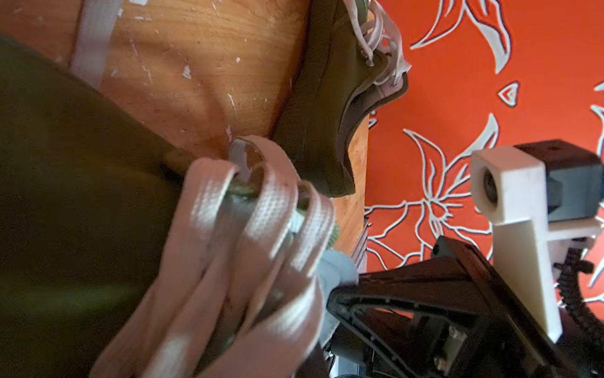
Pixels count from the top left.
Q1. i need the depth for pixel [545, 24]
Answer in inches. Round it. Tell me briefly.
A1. It's about 22 inches away.

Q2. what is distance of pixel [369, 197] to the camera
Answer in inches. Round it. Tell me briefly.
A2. Around 31 inches.

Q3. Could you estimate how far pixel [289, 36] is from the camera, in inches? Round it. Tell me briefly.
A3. That's 11 inches.

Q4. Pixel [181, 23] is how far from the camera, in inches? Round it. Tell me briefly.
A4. I'd say 6 inches.

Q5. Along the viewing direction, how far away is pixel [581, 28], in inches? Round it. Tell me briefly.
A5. Approximately 21 inches.

